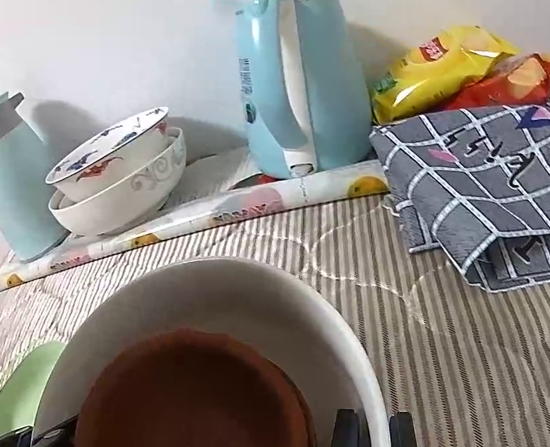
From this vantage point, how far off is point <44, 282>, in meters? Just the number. 0.488
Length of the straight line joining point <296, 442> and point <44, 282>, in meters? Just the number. 0.501
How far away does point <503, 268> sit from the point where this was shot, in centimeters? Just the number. 26.8
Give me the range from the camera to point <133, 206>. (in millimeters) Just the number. 447
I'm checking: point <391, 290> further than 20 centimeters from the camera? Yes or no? Yes.
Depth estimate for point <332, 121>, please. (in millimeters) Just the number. 408
